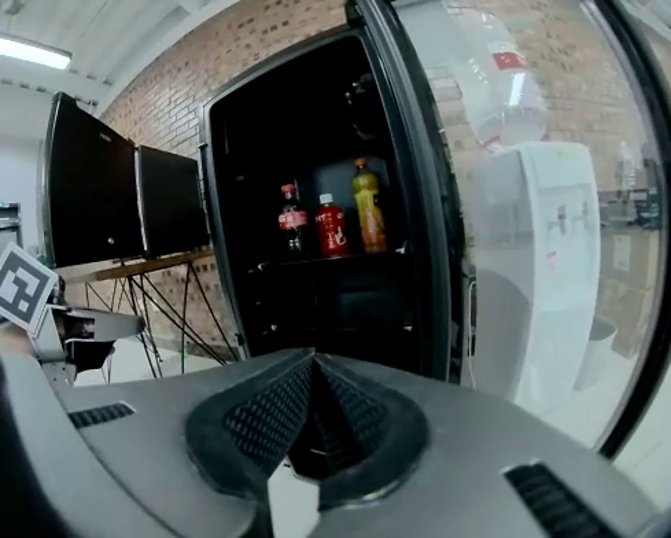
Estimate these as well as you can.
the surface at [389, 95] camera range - 223mm
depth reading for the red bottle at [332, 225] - 474mm
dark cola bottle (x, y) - [291, 217]
